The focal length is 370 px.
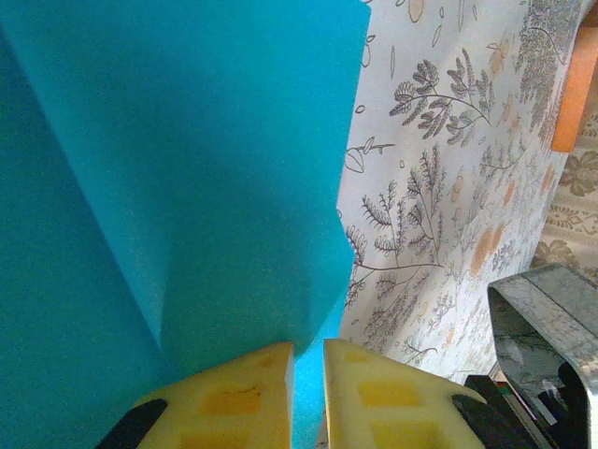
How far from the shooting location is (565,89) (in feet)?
1.075

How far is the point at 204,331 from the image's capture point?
3.07 inches

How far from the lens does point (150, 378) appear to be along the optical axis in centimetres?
7.2

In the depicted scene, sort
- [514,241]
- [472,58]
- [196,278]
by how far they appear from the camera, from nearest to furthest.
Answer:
[196,278]
[472,58]
[514,241]

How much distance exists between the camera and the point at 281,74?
7.2cm

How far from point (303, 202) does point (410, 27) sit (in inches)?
2.55

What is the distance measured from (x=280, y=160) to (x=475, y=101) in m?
0.127

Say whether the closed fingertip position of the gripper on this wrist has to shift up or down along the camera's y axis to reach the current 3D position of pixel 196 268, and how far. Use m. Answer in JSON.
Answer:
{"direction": "up", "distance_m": 0.026}

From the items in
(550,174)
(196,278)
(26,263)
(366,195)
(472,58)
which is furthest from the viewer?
(550,174)

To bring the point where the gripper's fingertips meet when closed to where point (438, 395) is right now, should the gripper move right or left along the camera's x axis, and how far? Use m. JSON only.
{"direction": "right", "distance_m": 0.022}

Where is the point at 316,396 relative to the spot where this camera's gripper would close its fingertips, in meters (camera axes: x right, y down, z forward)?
(0.003, 0.021, 0.023)

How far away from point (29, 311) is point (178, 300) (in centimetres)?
2.4

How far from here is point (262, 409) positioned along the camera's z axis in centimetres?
6.1

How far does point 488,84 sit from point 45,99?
0.183 m

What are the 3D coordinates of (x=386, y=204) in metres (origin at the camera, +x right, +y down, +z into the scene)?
(0.030, -0.007, 0.129)

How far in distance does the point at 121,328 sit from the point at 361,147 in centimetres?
7.6

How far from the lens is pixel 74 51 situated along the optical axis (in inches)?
1.91

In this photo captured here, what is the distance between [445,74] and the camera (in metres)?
0.134

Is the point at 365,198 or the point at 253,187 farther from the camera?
the point at 365,198

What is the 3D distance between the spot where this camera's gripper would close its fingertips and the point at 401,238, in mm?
72

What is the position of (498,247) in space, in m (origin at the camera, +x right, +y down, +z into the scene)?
(0.170, 0.019, 0.314)

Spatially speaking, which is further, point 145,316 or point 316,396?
point 316,396

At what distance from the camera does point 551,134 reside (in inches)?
13.76

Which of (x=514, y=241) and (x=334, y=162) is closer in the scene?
(x=334, y=162)

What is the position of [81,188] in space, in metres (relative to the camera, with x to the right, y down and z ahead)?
(-0.033, -0.005, 0.054)

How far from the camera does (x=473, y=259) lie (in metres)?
0.254

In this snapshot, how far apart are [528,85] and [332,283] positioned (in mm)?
210
